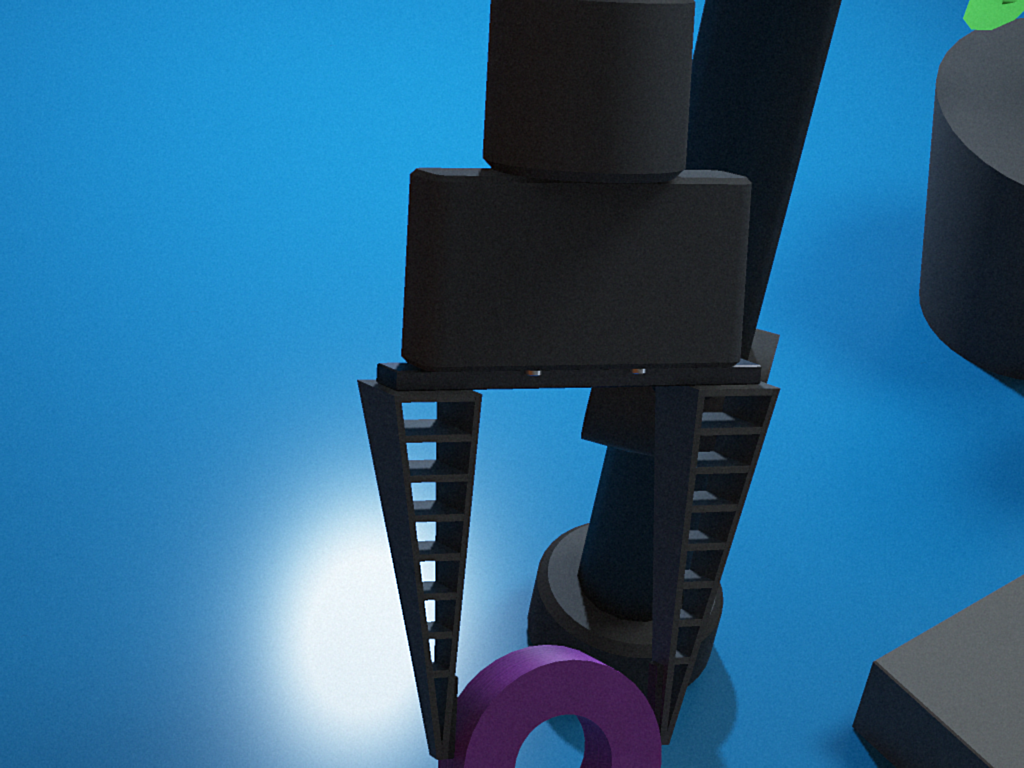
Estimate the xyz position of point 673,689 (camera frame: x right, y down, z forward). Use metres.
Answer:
(0.049, 0.093, 1.080)

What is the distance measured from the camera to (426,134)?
5.745ft

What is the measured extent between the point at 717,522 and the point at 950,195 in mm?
588

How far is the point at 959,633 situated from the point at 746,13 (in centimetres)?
37.4

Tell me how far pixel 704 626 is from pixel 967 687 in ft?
1.383

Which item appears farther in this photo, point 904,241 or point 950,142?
point 904,241

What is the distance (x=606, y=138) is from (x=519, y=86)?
0.029 m

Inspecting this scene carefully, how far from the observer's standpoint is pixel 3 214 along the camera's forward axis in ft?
5.450

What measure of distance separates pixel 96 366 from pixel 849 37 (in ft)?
1.583

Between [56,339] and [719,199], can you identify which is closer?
[719,199]

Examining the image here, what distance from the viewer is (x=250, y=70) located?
176.7cm

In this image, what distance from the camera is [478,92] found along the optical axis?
1.782m

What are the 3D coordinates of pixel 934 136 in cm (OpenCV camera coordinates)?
(19.5, -11.4, 164.0)

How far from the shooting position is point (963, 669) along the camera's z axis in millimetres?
1479

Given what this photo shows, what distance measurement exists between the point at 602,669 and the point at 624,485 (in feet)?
1.247

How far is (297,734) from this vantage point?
1.455 m

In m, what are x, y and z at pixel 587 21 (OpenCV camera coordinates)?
(0.021, -0.102, 1.003)

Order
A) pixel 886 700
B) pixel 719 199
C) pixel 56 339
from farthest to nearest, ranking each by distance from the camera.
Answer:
pixel 56 339 → pixel 886 700 → pixel 719 199

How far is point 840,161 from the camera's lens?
5.855 ft

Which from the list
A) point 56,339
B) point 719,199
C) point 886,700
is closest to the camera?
point 719,199

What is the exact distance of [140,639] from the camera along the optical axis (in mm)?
1480

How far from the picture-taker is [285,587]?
4.967ft
